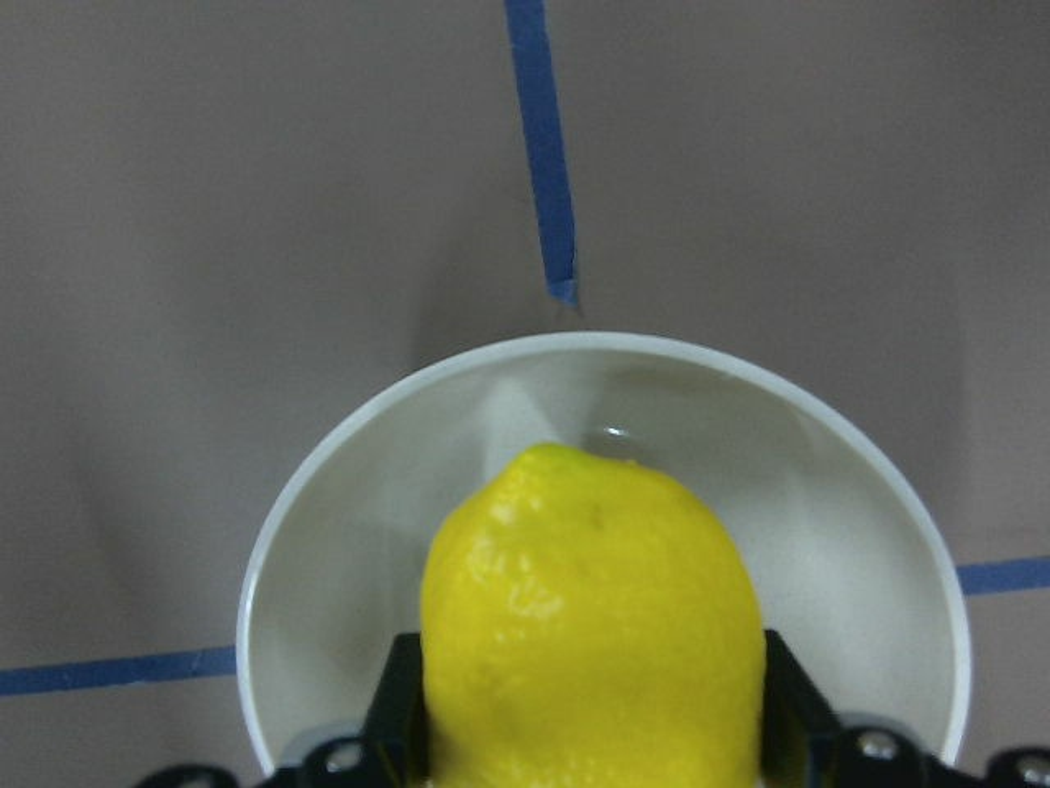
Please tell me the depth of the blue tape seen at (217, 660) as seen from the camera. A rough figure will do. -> 25 cm
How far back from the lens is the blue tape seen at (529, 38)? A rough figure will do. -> 19 cm
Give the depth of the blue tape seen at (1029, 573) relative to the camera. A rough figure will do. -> 21 cm
